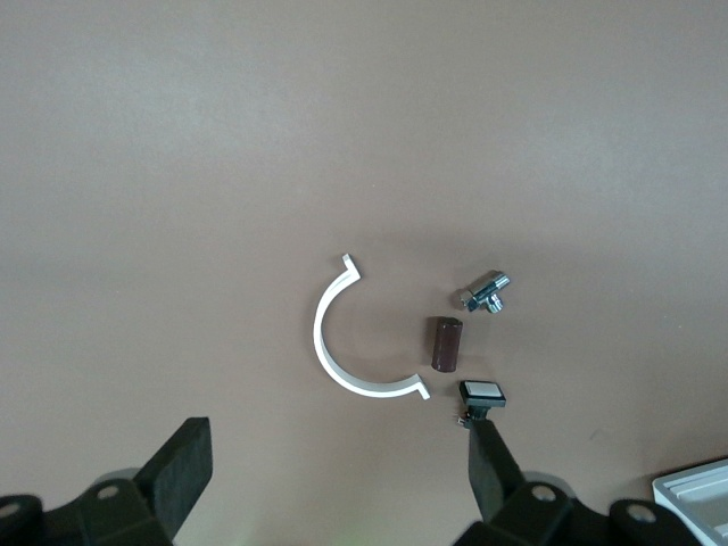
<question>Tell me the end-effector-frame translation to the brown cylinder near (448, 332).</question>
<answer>Right 10.4 cm, then down 3.2 cm, then forward 34.9 cm.</answer>
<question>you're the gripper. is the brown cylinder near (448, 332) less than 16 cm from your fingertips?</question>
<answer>No.</answer>
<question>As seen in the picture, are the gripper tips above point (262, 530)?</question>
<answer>Yes.</answer>
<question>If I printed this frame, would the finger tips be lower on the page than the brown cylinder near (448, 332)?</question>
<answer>Yes.</answer>
